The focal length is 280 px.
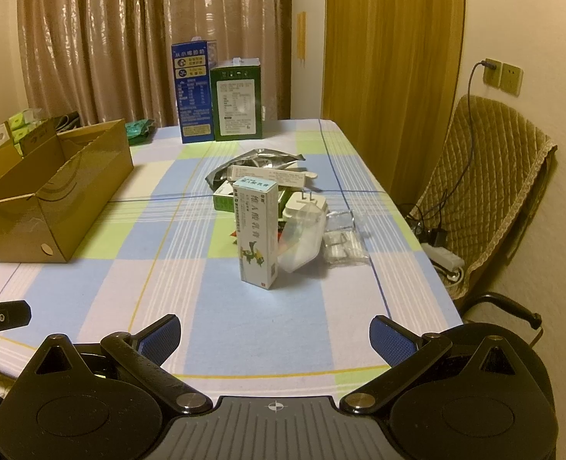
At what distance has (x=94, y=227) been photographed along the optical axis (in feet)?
1.427

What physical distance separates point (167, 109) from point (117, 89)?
381mm

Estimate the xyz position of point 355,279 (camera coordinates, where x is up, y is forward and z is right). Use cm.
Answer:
(-6.1, 34.6, 9.0)

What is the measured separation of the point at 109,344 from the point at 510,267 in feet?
3.053

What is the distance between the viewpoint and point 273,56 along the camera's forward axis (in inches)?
55.03

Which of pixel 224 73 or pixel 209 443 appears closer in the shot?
pixel 209 443

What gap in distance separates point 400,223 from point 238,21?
1478 millimetres

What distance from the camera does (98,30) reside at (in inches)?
44.40

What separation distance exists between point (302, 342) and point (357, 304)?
8.2 centimetres

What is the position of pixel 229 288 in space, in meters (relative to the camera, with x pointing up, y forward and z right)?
(-0.069, 0.334, -0.063)

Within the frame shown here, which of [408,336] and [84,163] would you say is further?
[84,163]

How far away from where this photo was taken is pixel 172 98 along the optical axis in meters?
1.498

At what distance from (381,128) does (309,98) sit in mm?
308

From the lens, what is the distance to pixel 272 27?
50.60 inches

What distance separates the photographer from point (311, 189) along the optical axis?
1.746ft

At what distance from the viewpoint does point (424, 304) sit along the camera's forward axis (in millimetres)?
311

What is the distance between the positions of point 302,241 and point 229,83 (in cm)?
49.4

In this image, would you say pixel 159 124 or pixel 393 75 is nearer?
pixel 393 75

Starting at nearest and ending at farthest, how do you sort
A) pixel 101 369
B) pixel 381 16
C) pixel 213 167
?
1. pixel 101 369
2. pixel 213 167
3. pixel 381 16

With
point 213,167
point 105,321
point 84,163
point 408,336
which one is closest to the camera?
point 408,336

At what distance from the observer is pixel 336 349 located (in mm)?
268

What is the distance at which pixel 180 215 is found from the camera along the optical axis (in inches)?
18.23

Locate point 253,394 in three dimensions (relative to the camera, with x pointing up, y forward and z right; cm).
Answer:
(-14.8, 22.9, -2.6)
